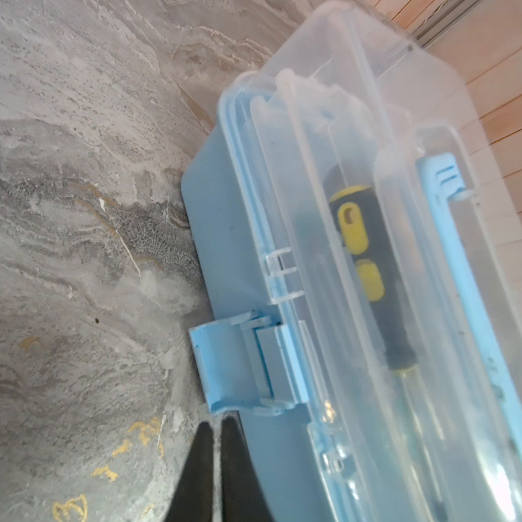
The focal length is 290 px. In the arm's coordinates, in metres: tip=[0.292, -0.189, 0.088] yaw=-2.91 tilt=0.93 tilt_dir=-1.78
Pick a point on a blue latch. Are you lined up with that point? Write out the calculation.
Blue latch: at (244, 346)
Going straight down, the gripper lands at: (140, 416)
Gap right in the picture ≈ 0.039 m
Gap up in the picture ≈ 0.032 m
Picture right, in the arm's axes = (cos(yaw), sin(yaw)) = (cos(-2.91), sin(-2.91)) = (-0.973, -0.230)
Picture up, in the arm's axes = (-sin(yaw), cos(yaw)) = (0.230, -0.973)
Move = gap right · picture right + gap up · picture up = 0.039 · (-0.973, -0.230) + 0.032 · (0.230, -0.973) = (-0.031, -0.040) m
New position = tip + move = (0.292, -0.189) + (-0.031, -0.040) = (0.261, -0.229) m
Distance to move = √((-0.031)² + (-0.040)²) = 0.051 m
Lined up (within 0.02 m)? 0.051 ≥ 0.02, so no
